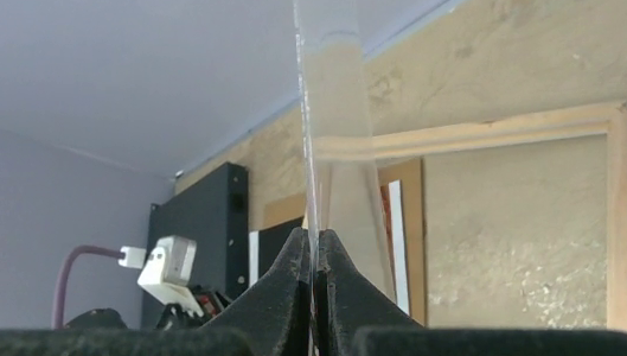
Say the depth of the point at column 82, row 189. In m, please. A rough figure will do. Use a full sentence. The camera is separated from the point at column 82, row 189 by 1.01 meters.
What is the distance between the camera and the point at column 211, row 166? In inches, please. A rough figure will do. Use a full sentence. Seen from the camera, the point at column 211, row 166 lies at a depth of 40 inches.
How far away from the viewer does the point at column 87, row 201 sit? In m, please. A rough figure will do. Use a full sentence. From the viewpoint of this photo, the point at column 87, row 201 is 1.01 meters away.
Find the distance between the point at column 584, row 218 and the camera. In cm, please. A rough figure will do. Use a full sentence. The z-distance from the camera to the point at column 584, row 218 is 45 centimeters.
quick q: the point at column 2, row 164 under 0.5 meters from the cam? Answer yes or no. No.
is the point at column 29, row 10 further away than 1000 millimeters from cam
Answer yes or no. No.
